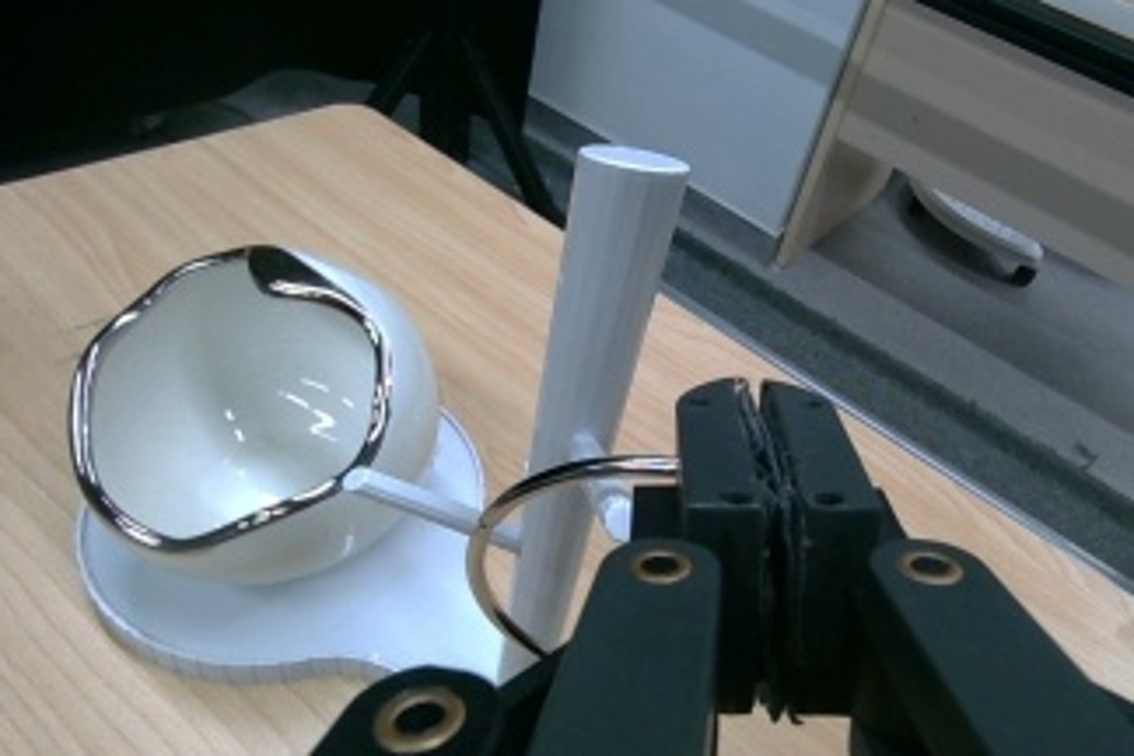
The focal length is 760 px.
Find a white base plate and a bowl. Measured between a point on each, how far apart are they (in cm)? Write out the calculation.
White base plate: pixel (379, 614), depth ≈ 31.8 cm
Bowl: pixel (253, 390), depth ≈ 34.0 cm
Difference in the image plane ≈ 11.5 cm
Depth difference = 34.0 - 31.8 = 2.2 cm
Straight-line distance = √(difference in the image plane² + depth difference²) = √(11.5² + 2.2²) = 11.7 cm
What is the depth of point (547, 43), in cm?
174.1
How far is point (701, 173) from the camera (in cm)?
168.7
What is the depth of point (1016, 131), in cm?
130.1
